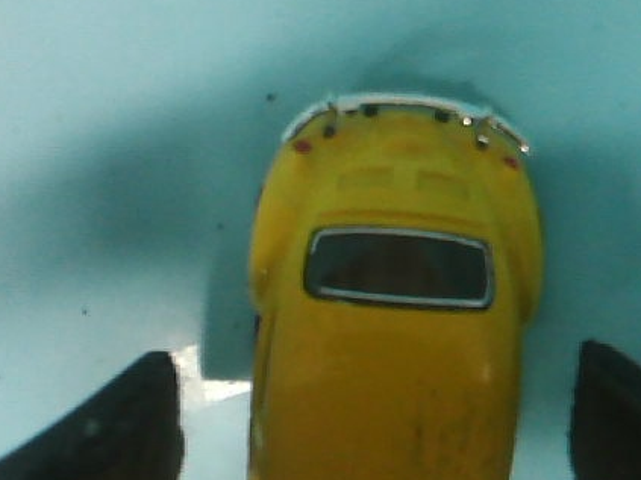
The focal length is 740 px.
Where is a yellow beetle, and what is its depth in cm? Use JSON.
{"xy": [394, 262], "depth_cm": 10.5}
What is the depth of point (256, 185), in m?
0.133
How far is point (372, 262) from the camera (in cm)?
10.5
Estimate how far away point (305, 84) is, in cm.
13.0
